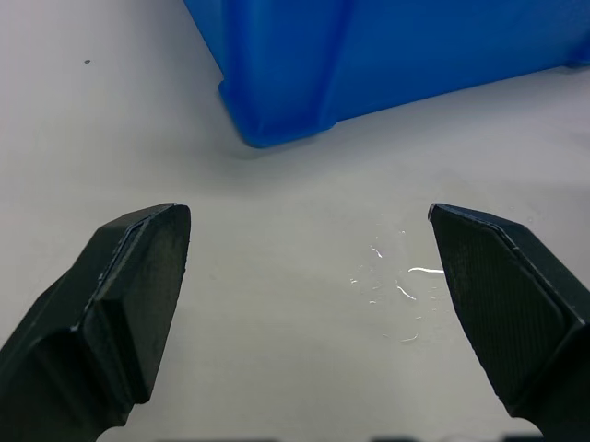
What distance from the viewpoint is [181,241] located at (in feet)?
0.299

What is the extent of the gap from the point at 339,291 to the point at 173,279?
2.91 inches

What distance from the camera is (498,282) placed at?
0.233 ft

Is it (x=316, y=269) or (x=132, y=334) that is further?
(x=316, y=269)

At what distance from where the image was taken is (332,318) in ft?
0.439

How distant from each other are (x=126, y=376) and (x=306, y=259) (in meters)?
0.090

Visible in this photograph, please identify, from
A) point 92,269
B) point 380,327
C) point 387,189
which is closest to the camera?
point 92,269

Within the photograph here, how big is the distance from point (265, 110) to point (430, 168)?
87mm

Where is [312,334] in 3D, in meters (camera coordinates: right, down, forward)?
(0.006, 0.041, 0.129)

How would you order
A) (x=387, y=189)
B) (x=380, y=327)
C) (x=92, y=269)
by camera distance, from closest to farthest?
1. (x=92, y=269)
2. (x=380, y=327)
3. (x=387, y=189)

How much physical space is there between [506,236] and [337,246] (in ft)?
0.282

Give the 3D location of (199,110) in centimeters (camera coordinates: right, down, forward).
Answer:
(-4.9, -5.6, 18.4)

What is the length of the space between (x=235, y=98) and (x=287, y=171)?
1.76 inches

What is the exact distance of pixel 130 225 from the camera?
0.071m

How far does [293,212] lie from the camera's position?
0.159 m

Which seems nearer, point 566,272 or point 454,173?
point 566,272

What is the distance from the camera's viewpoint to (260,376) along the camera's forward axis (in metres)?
0.117

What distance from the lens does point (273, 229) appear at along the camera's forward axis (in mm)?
153

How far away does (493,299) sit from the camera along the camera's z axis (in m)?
0.072

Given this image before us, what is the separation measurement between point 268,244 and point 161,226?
7.5 centimetres

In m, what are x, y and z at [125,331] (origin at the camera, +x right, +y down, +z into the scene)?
(-0.029, 0.019, 0.062)

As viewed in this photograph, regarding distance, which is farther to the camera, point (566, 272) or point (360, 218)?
point (360, 218)

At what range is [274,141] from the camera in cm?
17.5
